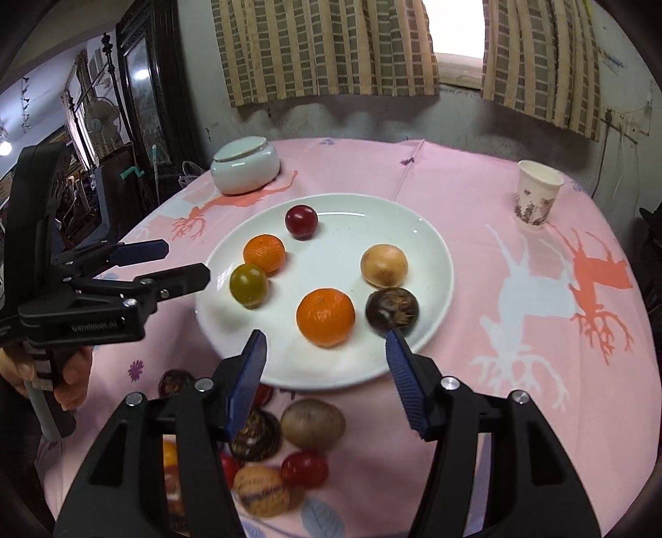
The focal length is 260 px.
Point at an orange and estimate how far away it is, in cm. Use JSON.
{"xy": [325, 314], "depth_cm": 18.4}
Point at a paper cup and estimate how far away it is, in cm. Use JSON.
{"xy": [538, 187], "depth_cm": 22.7}
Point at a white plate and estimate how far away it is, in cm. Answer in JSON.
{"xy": [355, 223], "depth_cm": 31.6}
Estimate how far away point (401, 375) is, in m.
0.095
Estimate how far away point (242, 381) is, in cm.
8.0
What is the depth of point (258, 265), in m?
0.252
